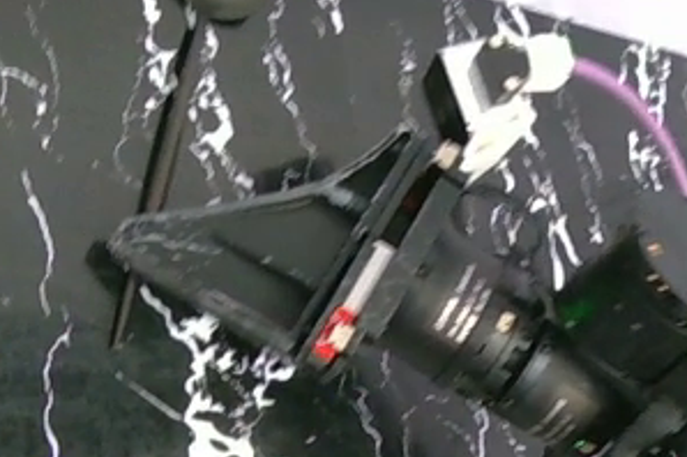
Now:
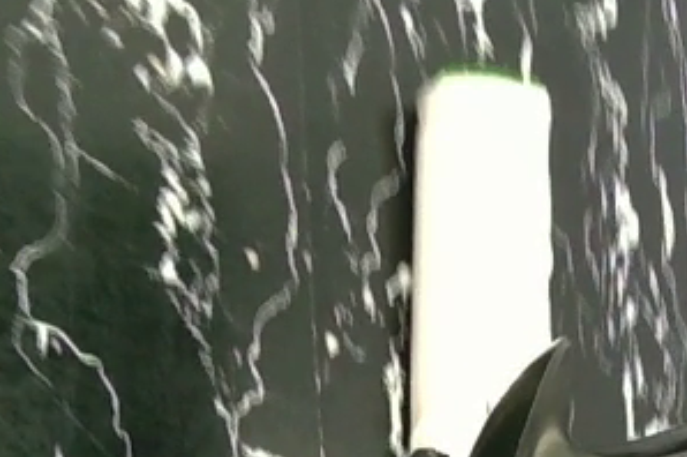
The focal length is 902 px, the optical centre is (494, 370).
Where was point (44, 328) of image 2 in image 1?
out of view
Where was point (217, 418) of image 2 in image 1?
out of view
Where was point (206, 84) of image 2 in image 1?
out of view
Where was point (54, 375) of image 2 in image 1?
out of view
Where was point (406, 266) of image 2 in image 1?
out of view
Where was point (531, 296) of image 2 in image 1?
out of view
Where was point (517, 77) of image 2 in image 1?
out of view
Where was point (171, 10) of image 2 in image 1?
out of view
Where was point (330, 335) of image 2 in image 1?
out of view
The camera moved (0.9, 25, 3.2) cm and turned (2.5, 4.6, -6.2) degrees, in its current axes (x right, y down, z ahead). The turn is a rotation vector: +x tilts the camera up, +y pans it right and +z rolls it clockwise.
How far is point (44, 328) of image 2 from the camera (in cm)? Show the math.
Match in image 1: out of view, so can't triangulate
Estimated depth ≈ 28.7 cm
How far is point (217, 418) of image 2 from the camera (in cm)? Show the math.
Match in image 1: out of view, so can't triangulate
Estimated depth ≈ 33.0 cm
